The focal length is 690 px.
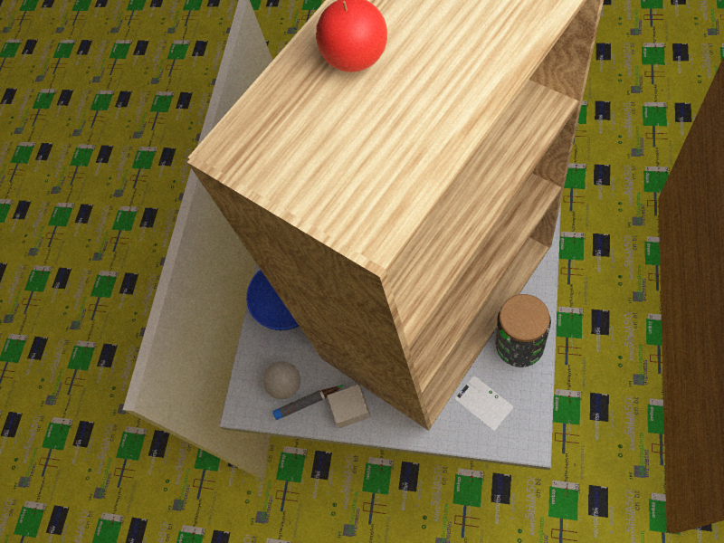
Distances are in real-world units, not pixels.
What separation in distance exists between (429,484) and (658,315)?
30.28 inches

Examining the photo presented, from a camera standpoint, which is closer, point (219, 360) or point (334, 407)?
point (334, 407)

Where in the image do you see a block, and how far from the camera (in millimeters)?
[348, 405], 1189 millimeters

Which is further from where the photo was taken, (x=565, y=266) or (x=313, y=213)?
(x=565, y=266)

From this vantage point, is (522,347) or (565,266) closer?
(522,347)

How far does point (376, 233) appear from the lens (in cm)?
62.0

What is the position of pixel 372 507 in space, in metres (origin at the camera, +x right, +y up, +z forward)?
(0.027, -0.608, 1.790)

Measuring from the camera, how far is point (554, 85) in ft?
2.96

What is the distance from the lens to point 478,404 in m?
1.19

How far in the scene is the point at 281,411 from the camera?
1225 mm

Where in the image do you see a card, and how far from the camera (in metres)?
(484, 403), 1.194 metres

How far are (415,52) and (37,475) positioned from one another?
1784mm

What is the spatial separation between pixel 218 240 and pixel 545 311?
709 millimetres

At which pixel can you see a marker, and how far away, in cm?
(304, 402), 122.5 cm

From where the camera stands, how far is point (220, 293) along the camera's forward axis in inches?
58.77

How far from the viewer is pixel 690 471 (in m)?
1.51

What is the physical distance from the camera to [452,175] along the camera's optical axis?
633mm

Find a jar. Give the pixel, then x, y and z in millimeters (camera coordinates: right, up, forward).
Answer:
(522, 330), at (252, -93, 1087)

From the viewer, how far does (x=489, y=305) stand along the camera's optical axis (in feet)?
4.12

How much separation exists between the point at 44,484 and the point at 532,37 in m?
1.85

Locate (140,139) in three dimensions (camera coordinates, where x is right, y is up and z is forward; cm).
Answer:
(-76.9, 45.8, 241.1)
